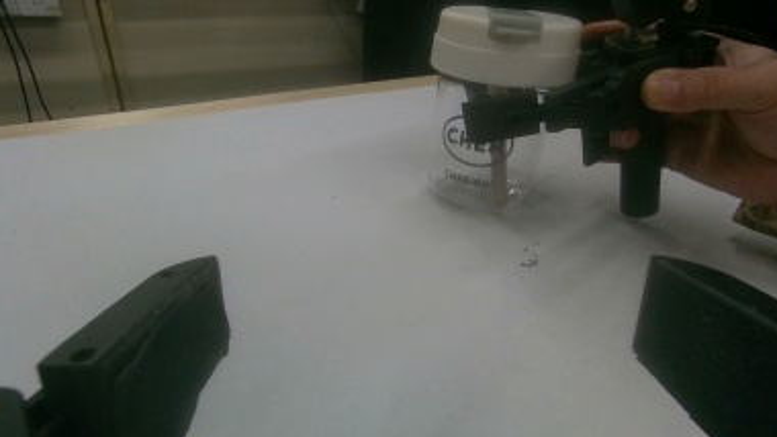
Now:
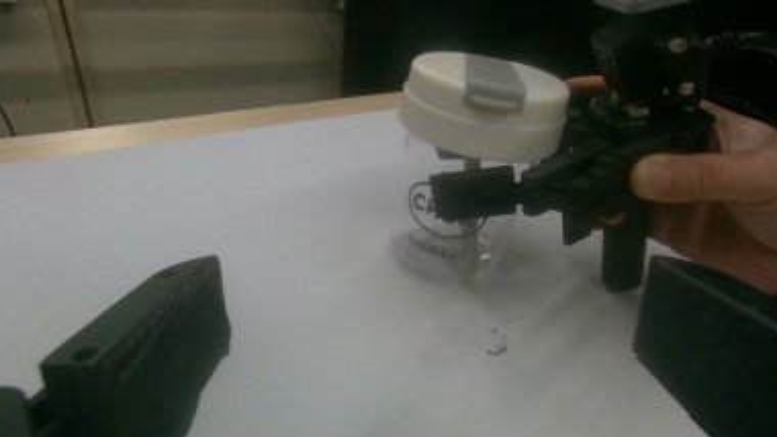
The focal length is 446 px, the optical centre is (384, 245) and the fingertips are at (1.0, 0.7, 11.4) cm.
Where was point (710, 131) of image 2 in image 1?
[715, 52]
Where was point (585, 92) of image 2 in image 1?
[601, 35]
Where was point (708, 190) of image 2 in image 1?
[713, 98]
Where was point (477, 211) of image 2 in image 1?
[505, 131]
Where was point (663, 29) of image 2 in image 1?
out of view
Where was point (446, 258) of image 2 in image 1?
[479, 186]
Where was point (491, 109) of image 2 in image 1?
[512, 38]
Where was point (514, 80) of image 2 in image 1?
[531, 14]
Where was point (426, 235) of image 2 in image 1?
[460, 167]
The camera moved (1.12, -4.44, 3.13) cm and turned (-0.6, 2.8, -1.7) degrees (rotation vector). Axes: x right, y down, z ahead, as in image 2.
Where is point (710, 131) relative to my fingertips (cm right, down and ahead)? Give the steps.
Same point in image 1: (715, 52)
Lens distortion: small
With the camera's turn undone = (715, 52) rotated by (0.6, -2.8, 1.7) degrees = (689, 62)
Disparity in y = 62 - 131 = -69 px
Pixels from centre = 62 - 245 = -183 px
Depth = (focal length × move down - pixels from centre × move ahead) / disparity = (446 × (-4.44) - (-183) × 3.13) / (-69) = (-1980.24 - (-572.79)) / (-69) = -1407.45 / (-69) = 20.4 cm
Right of the camera ≈ 15.1 cm
Down from the camera ≈ -5.3 cm
Offset = (right, down, depth) - fingertips = (15.1, -5.3, 20.4) - (1.0, 0.7, 11.4) = (14.1, -6.0, 9.0) cm
If I closed now, would that point be between the fingertips? no
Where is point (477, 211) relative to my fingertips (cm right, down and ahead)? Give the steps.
Same point in image 1: (505, 131)
Lens distortion: small
With the camera's turn undone = (505, 131) rotated by (0.6, -2.8, 1.7) degrees = (486, 131)
Disparity in y = 131 - 211 = -80 px
Pixels from centre = 131 - 245 = -114 px
Depth = (focal length × move down - pixels from centre × move ahead) / disparity = (446 × (-4.44) - (-114) × 3.13) / (-80) = (-1980.24 - (-356.82)) / (-80) = -1623.42 / (-80) = 20.3 cm
Right of the camera = (x - centre x) × depth / focal length = (477 - 384) × 20.3 / 446 = 4.2 cm
Down from the camera = (y - centre y) × depth / focal length = (211 - 245) × 20.3 / 446 = -1.5 cm
Offset = (right, down, depth) - fingertips = (4.2, -1.5, 20.3) - (1.0, 0.7, 11.4) = (3.2, -2.2, 8.9) cm
If I closed now, would that point be between the fingertips? no
